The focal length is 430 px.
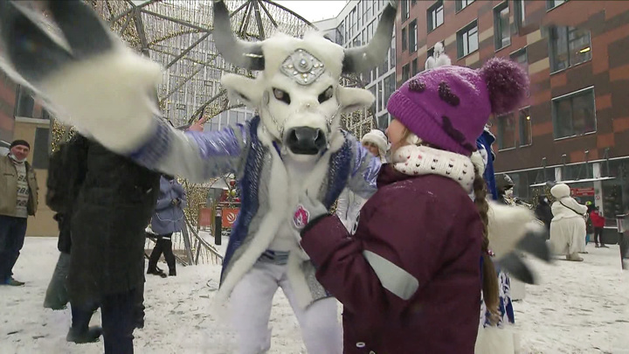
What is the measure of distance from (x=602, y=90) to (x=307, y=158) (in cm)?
359

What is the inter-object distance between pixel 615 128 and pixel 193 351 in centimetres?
401

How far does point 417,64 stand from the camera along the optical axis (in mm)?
2371

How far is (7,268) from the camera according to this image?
13.1 ft

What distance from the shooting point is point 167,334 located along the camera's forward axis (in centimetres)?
285

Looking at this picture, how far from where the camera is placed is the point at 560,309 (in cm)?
383

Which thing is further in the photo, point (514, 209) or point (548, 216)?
point (548, 216)

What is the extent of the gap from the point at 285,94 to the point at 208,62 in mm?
4188

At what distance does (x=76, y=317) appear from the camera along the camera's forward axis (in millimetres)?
2459

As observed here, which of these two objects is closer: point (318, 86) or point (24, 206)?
point (318, 86)

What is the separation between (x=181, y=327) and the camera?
301 cm

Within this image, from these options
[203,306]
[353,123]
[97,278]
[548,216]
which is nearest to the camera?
[97,278]

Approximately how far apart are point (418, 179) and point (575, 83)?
3.03 m

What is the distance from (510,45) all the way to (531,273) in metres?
0.71

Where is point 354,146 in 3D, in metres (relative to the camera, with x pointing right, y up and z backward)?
(0.15, 0.12, -1.65)

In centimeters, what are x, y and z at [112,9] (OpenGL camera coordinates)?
(-187, 155, -395)

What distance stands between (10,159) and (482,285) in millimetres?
4147

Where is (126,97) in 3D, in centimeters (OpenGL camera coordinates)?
(-43, 18, -98)

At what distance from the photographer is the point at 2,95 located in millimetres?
2037

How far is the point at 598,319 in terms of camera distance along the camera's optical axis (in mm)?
3504

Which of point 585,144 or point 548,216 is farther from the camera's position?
point 548,216

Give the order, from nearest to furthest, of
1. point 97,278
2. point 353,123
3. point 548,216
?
point 97,278 < point 353,123 < point 548,216

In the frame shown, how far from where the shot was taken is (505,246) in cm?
132
